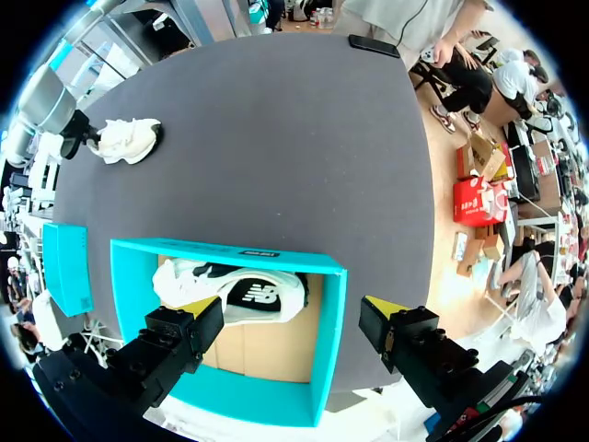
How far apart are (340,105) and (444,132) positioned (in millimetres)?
1402

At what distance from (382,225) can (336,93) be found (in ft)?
1.003

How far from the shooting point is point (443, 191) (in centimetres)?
105.3

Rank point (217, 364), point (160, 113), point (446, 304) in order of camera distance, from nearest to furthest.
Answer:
point (217, 364) → point (160, 113) → point (446, 304)

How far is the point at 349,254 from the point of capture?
1.122ft

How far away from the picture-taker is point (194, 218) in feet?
1.175

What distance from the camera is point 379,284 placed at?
33.7cm

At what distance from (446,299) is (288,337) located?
1.367 m

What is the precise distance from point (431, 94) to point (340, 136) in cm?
164.6

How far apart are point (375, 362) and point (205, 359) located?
15.14 inches

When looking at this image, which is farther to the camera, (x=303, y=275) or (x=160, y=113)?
(x=160, y=113)

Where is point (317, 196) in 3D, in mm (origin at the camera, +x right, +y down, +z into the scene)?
(45, -52, 349)

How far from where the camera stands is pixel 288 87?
0.364 meters

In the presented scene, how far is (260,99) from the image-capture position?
365mm

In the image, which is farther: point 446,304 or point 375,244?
point 446,304

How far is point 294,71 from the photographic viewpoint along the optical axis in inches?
14.41

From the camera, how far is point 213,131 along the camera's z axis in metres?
0.366

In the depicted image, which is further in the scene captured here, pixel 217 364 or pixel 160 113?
pixel 160 113

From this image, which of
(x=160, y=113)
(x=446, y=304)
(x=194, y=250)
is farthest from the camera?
(x=446, y=304)

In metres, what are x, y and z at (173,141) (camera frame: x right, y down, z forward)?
(-0.286, -0.201, 0.371)

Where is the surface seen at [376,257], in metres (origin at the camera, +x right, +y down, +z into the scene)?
(0.158, 0.060, 0.339)

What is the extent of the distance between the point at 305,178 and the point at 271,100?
0.199m

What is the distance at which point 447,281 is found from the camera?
3.365 feet
